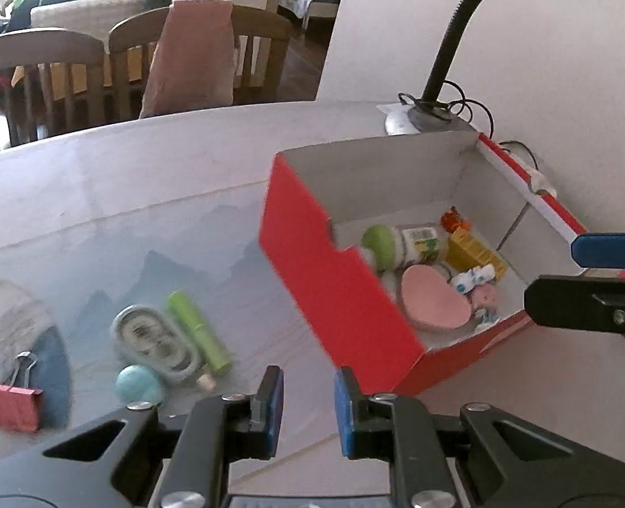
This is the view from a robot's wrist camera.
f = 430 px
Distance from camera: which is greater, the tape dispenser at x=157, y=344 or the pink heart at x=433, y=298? It would be the pink heart.
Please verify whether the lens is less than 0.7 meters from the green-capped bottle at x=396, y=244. Yep.
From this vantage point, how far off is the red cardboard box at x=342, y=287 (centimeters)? Roughly 30.3 centimeters from the viewpoint.
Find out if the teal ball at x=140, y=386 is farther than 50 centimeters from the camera Nope.
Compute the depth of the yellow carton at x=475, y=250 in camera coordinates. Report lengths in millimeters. Somewhere near 436 millimeters.
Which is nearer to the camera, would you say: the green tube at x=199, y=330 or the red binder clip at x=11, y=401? The red binder clip is closer to the camera.
